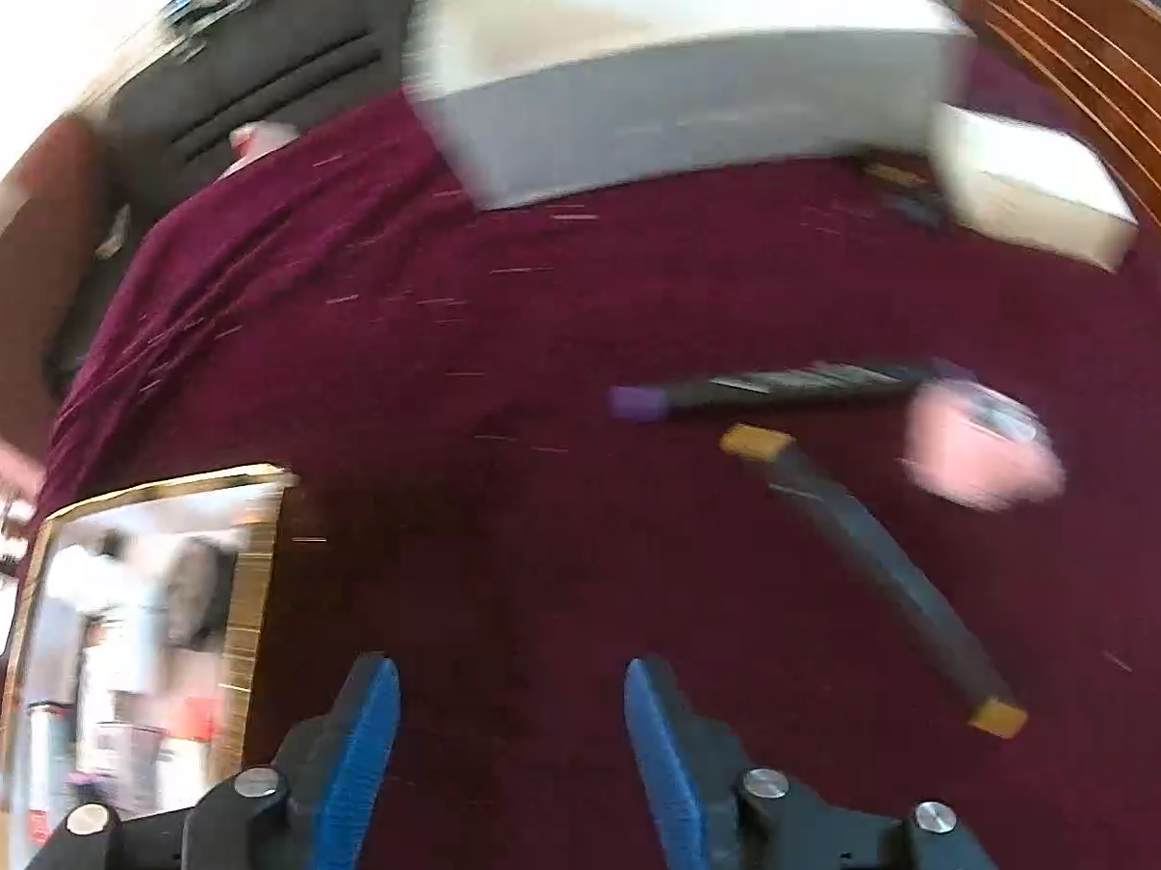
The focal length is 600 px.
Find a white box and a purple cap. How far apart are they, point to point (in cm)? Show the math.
White box: pixel (684, 43), depth ≈ 19.4 cm
Purple cap: pixel (636, 403), depth ≈ 25.1 cm
Offset in the image plane ≈ 16.5 cm
Depth offset = 25.1 - 19.4 = 5.7 cm
Distance = √(offset in the image plane² + depth offset²) = √(16.5² + 5.7²) = 17.5 cm
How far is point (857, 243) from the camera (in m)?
0.253
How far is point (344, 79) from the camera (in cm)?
99.3
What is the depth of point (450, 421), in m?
0.288
